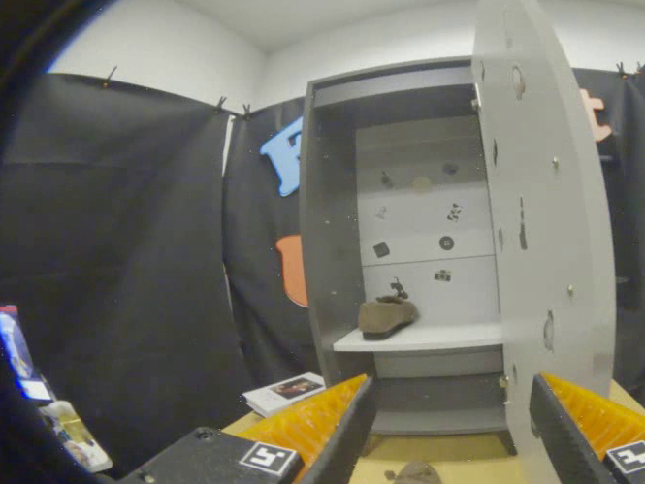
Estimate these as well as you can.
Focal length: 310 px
Q1. Estimate how far from the lens the spot at pixel column 347, row 407 is. Use inches. Roughly is fine.
A1. I'd say 4 inches.

Q2. Could you check which is nearer to the camera, the spot at pixel column 596, row 440 or the spot at pixel column 339, row 428?
A2. The closer one is the spot at pixel column 596, row 440.

Q3. What distance separates the spot at pixel column 349, row 419 from the camera (inches)? Roughly is fine.
A3. Around 4 inches.

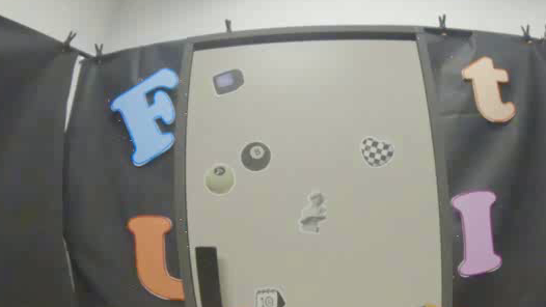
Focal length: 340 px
Q4. Estimate how far from the lens the spot at pixel column 335, row 121 is. Use inches. Roughly is fine.
A4. I'd say 18 inches.

Q5. What distance separates the spot at pixel column 369, row 53 from the camera (inches)? Roughly is fine.
A5. Around 19 inches.

